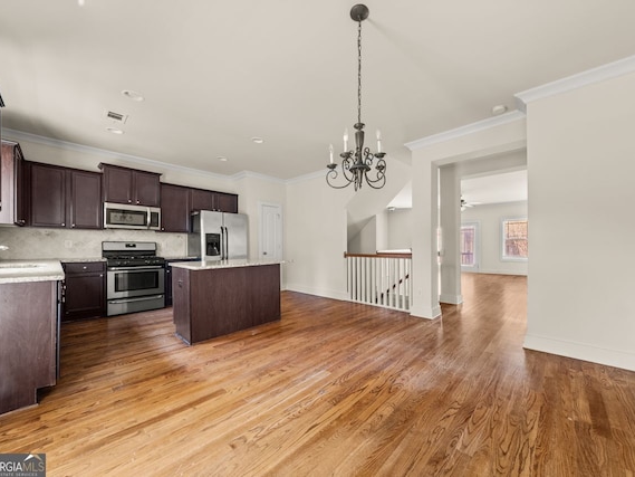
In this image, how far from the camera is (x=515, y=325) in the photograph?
3.61 metres

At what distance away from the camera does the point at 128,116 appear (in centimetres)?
356

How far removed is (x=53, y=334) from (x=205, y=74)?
8.00ft

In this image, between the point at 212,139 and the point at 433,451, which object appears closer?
the point at 433,451

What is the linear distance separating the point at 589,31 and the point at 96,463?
13.7 feet

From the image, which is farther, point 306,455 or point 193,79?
point 193,79

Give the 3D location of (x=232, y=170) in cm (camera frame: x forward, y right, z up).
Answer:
(595, -175, 142)

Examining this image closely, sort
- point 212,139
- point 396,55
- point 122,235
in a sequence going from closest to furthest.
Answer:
1. point 396,55
2. point 212,139
3. point 122,235

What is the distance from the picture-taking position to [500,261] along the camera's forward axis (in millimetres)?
9818

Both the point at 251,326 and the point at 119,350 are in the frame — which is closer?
the point at 119,350

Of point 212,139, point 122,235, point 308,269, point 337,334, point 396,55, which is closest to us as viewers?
point 396,55

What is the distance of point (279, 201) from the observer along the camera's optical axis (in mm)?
6625

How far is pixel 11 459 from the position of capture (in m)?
1.58

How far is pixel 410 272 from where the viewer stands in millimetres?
4438

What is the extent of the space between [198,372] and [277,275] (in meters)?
1.76

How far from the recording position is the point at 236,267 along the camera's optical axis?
3612 mm

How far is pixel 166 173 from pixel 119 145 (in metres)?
1.06

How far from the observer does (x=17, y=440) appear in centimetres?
171

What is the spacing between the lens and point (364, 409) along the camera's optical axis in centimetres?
190

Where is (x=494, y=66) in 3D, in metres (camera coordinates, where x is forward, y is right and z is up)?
(2.38, 1.58, 1.52)

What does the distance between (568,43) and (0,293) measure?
4.49 metres

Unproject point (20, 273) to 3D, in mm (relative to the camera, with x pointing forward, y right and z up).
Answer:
(2287, -2282, -269)

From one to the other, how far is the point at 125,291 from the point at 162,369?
2.53 m
